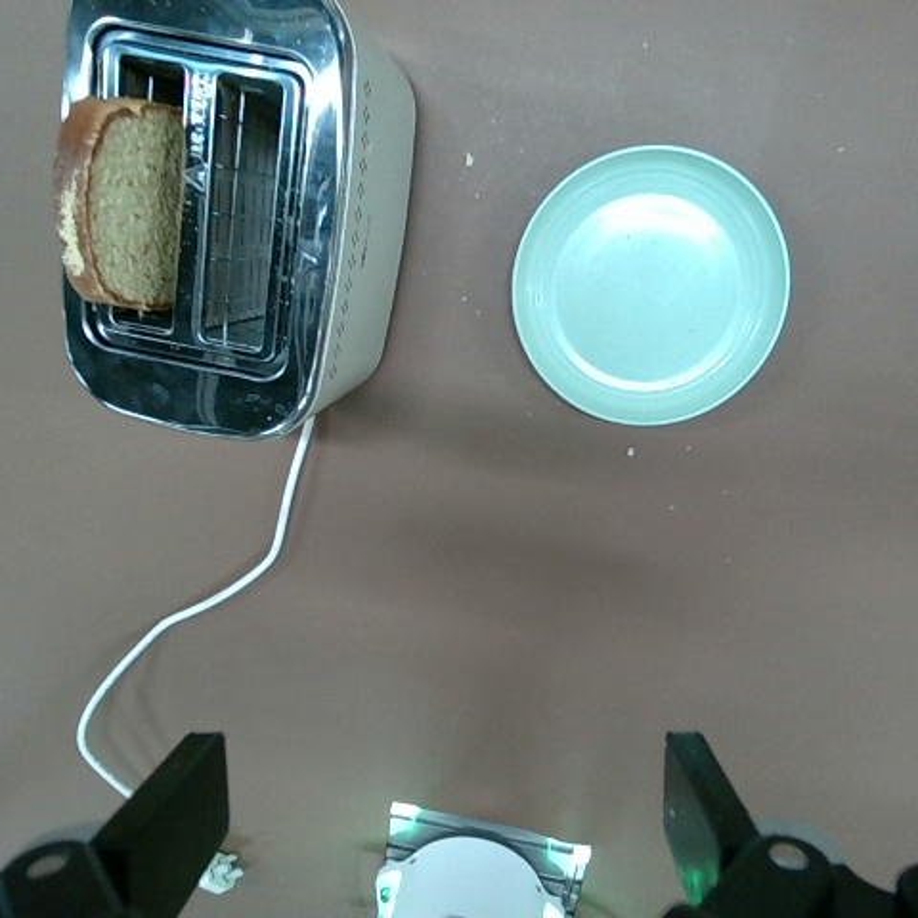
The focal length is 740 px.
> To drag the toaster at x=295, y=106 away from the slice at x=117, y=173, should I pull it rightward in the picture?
Yes
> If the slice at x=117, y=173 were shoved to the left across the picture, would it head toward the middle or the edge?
The edge
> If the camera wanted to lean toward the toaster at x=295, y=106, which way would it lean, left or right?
Left
